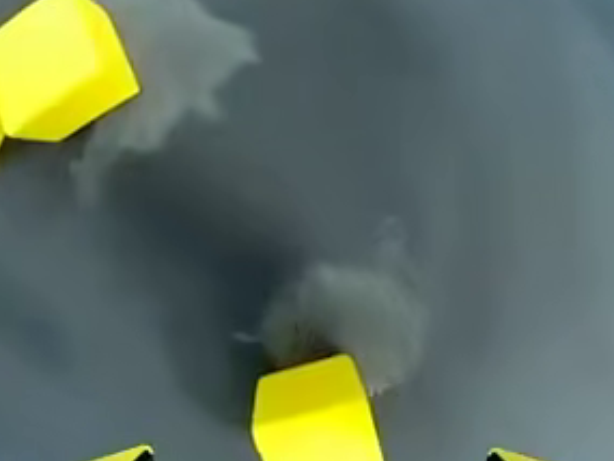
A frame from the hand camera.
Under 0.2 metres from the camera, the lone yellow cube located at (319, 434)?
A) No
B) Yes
B) Yes
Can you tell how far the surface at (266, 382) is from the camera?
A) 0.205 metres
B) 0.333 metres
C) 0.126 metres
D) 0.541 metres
C) 0.126 metres
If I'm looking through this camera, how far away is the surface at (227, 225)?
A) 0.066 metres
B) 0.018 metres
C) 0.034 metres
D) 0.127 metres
D) 0.127 metres
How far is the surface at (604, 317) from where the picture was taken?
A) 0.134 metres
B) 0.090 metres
A) 0.134 metres
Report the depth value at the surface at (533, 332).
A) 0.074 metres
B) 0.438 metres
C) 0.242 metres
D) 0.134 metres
D) 0.134 metres
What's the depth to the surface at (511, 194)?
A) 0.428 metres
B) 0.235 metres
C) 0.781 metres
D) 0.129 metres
D) 0.129 metres
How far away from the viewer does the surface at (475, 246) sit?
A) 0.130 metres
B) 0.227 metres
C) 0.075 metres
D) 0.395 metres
A) 0.130 metres
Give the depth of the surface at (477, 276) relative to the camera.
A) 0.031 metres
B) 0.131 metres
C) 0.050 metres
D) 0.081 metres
B) 0.131 metres
